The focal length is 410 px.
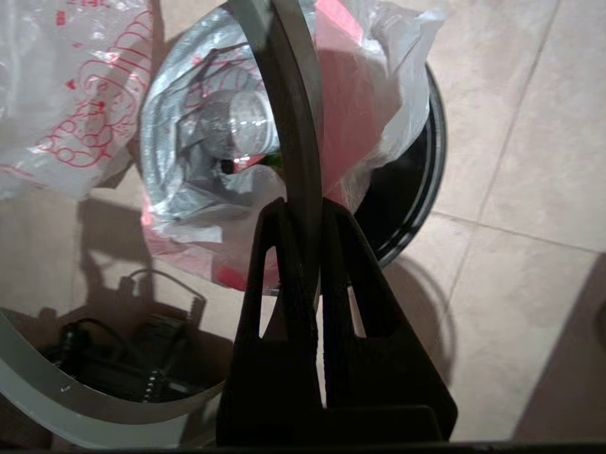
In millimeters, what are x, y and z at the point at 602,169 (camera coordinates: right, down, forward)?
(406, -78, 580)

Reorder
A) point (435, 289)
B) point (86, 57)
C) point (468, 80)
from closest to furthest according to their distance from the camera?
point (86, 57), point (468, 80), point (435, 289)

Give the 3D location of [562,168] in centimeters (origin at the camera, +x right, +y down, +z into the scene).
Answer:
(35.5, -8.1, 58.4)

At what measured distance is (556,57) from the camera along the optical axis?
0.55 meters

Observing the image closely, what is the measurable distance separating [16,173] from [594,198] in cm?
74.4

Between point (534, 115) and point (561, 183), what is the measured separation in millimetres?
104

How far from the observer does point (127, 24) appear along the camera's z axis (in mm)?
498

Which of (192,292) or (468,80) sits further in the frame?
(192,292)

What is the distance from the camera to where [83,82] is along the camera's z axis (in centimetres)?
47.6

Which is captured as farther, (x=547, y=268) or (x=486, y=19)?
(x=547, y=268)

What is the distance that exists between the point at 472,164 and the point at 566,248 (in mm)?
187

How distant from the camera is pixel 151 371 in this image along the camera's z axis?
528mm

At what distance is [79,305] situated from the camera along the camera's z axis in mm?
693

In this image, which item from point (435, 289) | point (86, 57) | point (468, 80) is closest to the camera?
point (86, 57)

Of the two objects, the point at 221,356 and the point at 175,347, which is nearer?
the point at 175,347

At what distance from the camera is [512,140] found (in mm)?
578

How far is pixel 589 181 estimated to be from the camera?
58.6 cm

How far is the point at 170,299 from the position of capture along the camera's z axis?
2.226 feet

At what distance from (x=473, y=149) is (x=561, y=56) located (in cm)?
15.2

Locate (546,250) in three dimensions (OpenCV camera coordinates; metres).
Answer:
(0.353, 0.034, 0.616)

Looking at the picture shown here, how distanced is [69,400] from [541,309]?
0.66 m

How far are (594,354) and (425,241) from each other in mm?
318

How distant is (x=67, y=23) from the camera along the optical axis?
0.49 metres
